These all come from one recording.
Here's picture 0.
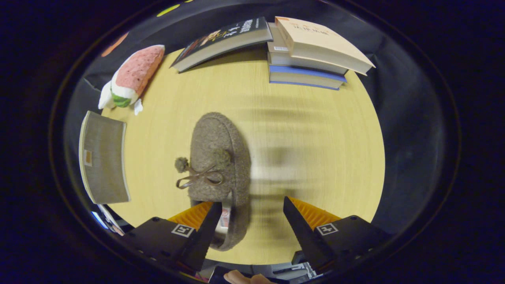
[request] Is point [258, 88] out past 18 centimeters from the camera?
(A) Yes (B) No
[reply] A
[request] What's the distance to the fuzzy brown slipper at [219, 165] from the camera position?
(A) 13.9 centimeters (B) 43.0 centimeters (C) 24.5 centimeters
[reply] A
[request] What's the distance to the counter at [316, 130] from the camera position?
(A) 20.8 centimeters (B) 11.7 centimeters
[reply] A
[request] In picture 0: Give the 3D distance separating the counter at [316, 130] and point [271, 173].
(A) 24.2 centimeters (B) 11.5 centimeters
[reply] B
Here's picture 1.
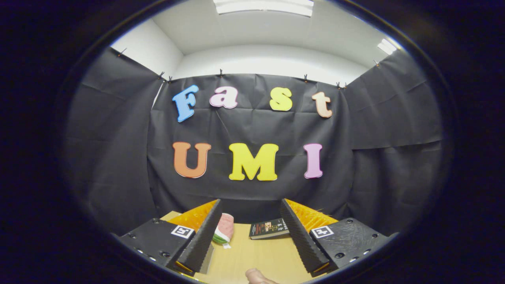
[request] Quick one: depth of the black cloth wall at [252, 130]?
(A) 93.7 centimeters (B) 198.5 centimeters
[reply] A
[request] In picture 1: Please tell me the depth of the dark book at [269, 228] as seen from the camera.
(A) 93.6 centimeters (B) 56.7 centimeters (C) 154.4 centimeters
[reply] B
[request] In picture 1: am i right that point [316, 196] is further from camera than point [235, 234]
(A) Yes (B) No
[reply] A
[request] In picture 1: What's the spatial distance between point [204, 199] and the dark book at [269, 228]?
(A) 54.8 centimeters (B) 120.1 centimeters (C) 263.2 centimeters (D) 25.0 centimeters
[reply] A
